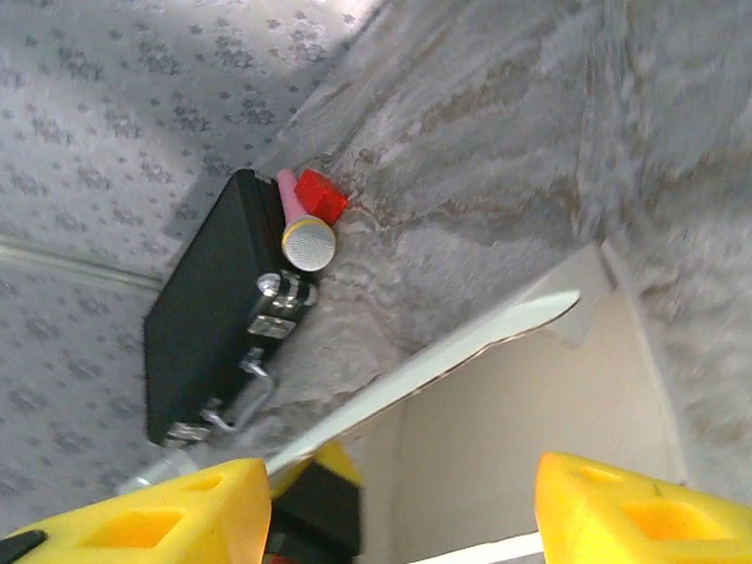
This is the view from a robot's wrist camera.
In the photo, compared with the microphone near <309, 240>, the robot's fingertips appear lower.
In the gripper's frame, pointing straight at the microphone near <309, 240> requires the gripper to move down.
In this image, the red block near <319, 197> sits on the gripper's left.
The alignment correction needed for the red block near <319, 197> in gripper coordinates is 7.7 centimetres to the left and 4.3 centimetres down.
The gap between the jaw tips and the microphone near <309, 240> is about 38.7 centimetres.
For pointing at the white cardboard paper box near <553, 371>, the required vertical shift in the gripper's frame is down.
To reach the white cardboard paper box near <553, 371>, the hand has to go right.
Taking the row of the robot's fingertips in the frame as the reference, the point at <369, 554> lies below it.
